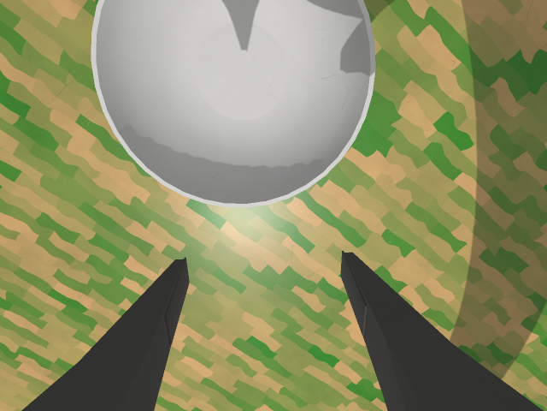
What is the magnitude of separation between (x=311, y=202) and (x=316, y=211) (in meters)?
0.010

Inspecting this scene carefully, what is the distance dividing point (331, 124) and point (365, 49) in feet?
0.184

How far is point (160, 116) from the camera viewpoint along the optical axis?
27.1cm

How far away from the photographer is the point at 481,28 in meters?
0.269

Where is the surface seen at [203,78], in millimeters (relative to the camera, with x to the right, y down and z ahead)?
(-53, -97, 279)

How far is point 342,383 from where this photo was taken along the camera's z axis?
40.2 centimetres

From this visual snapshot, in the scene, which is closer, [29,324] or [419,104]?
[419,104]

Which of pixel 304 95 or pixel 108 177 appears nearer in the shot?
pixel 304 95

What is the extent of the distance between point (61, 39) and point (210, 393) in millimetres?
370

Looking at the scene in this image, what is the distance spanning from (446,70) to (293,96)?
11.9cm

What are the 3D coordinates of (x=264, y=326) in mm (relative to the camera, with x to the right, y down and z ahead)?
(-9, 123, 373)

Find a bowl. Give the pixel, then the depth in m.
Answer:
[234,91], 0.282 m

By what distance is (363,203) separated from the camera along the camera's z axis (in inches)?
12.66

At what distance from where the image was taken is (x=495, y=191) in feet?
1.040

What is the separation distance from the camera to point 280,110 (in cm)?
28.7

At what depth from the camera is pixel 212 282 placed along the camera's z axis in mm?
353

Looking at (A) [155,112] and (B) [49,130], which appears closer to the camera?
(A) [155,112]

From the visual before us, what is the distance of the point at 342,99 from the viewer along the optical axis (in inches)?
10.07
